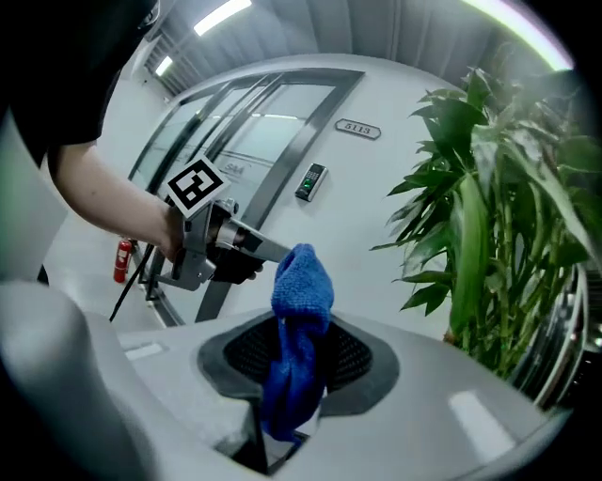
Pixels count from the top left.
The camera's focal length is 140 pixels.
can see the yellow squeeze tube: No
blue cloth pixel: (299, 320)
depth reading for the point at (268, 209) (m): 0.67
